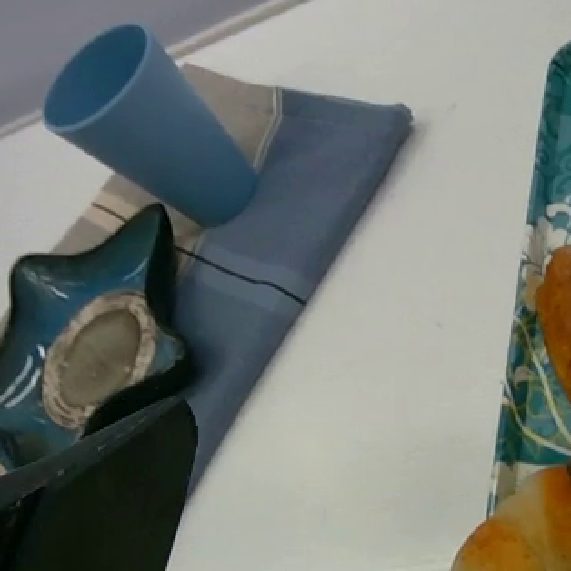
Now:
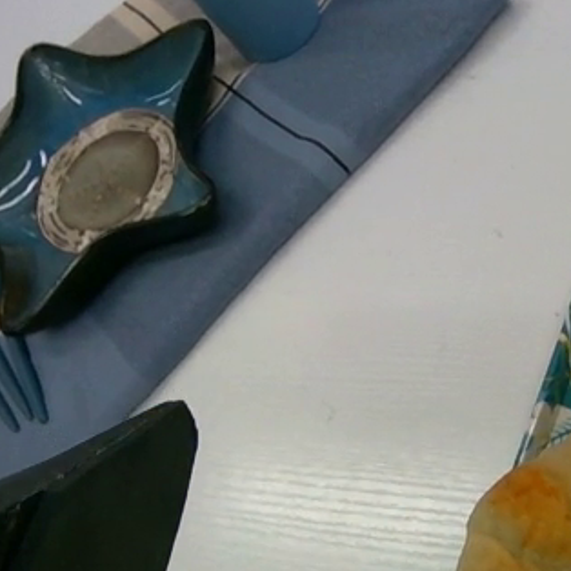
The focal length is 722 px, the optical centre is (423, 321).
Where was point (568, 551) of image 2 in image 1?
out of view
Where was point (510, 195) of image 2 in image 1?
[441, 289]
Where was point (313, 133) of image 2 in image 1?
[266, 276]
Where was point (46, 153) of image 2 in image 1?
[43, 346]
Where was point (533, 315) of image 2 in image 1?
[481, 388]
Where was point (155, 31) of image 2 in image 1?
[121, 221]
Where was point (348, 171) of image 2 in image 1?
[301, 302]
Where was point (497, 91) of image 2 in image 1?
[414, 203]
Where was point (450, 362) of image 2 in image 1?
[417, 447]
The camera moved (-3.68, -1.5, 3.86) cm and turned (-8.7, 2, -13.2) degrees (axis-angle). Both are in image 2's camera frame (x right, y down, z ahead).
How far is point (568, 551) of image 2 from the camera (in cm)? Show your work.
Same point in image 1: out of view, so can't triangulate
Estimated depth: about 24.6 cm
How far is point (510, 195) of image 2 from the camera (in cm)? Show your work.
Same point in image 1: (441, 289)
Lens distortion: small
Without the rotation = (441, 289) rotated by (8.7, -2, 13.2) degrees = (436, 181)
Parallax in x = 436 - 510 = -74 px
Pixels from centre = 436 - 423 = 13 px
Depth = (focal length * move right - pixels from centre * move ahead) / parallax = (722 * (-3.68) - 13 * 3.86) / (-74) = (-2656.96 - 50.18) / (-74) = -2707.14 / (-74) = 36.6 cm
